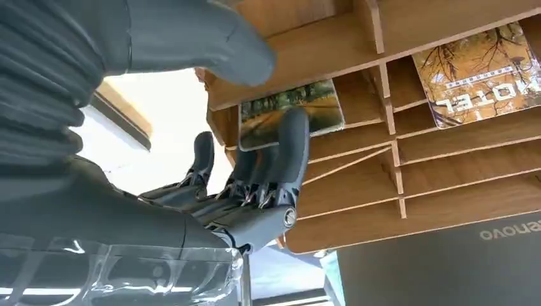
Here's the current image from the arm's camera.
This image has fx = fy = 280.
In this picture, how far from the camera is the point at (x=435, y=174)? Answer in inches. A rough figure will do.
The point at (x=435, y=174) has a depth from the camera of 8 inches.
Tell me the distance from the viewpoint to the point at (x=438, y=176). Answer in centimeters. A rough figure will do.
The point at (x=438, y=176) appears at a camera distance of 20 centimeters.
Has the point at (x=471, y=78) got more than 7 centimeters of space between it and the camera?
yes
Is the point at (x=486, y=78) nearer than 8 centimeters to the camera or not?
no
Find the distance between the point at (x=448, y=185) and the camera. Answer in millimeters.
Relative to the camera, the point at (x=448, y=185) sits at a depth of 194 millimeters.
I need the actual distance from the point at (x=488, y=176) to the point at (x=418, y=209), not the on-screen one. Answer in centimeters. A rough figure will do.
As the crow flies, the point at (x=488, y=176) to the point at (x=418, y=209) is 5 centimeters.
